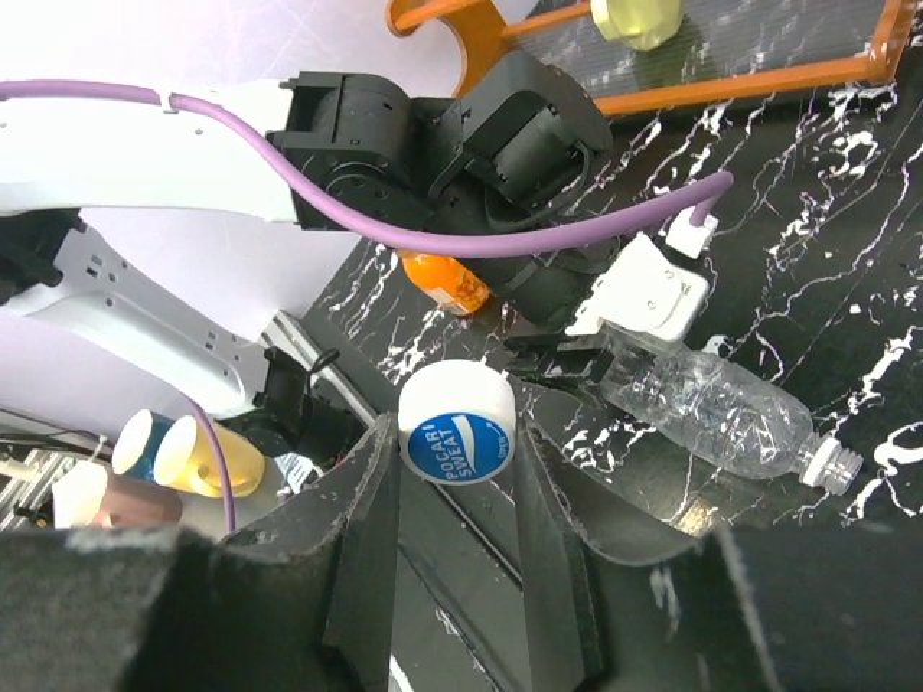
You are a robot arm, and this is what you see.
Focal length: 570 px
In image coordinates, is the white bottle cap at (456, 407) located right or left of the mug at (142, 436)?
right
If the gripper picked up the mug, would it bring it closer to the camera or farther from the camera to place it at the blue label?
closer
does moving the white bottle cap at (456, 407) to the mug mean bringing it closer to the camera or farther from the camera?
farther
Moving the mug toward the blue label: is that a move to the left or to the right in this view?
right
